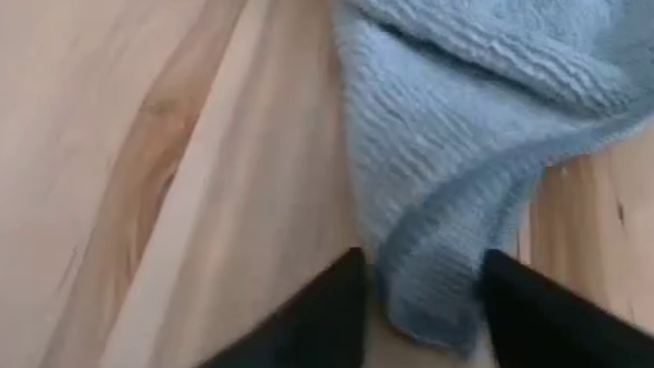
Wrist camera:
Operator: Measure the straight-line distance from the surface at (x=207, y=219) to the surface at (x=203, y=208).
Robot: Around 3 mm.
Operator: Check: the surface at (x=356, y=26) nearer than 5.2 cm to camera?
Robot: No.
